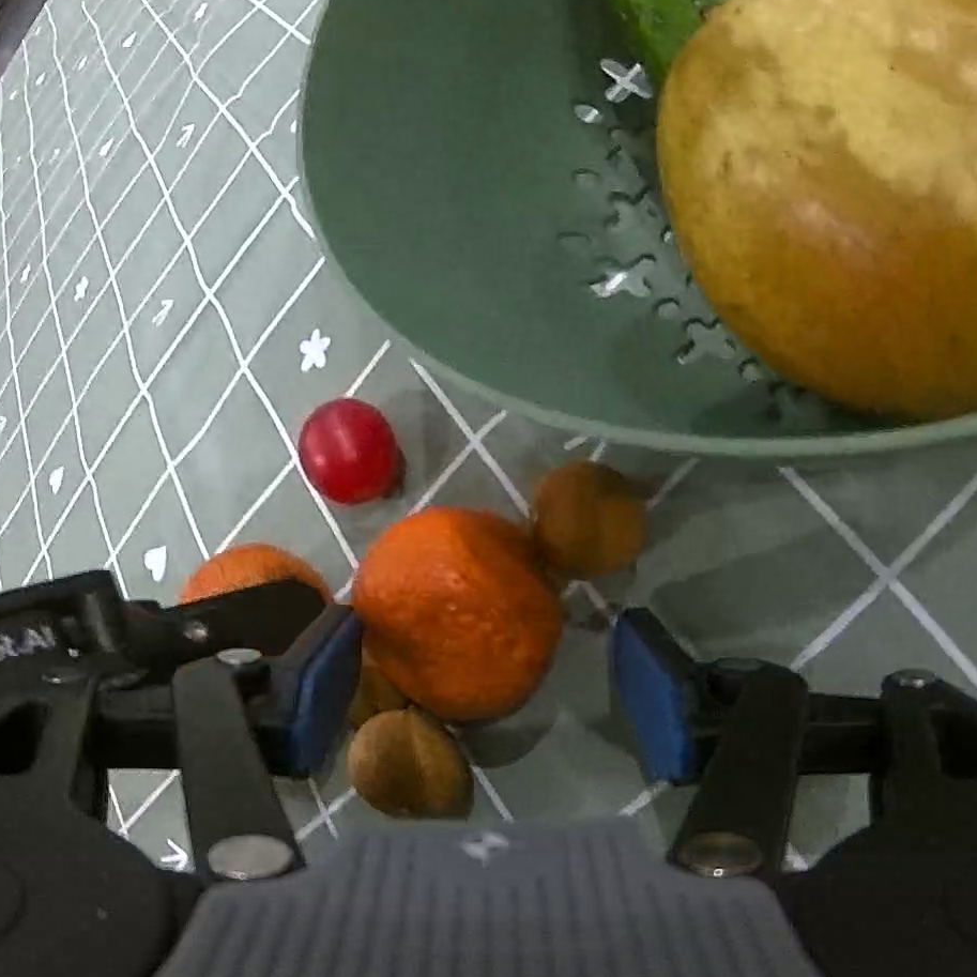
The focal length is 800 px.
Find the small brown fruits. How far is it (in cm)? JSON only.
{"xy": [409, 759], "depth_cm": 16.7}
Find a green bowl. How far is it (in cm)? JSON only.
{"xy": [393, 66], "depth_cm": 16.3}
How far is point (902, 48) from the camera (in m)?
0.07
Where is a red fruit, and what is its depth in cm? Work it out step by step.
Pixel: (349, 452)
Endpoints: (338, 398), (362, 505)
Apparent size = √((362 − 338)² + (505 − 398)²) = 110 px
Real size ≈ 2.9 cm
Distance = focal length × real size / apparent size = 800 × 2.9 / 110 = 21.1 cm
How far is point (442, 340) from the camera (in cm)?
11.9
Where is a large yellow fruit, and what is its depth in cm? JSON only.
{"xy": [884, 173], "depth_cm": 7.2}
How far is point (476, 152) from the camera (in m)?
0.17
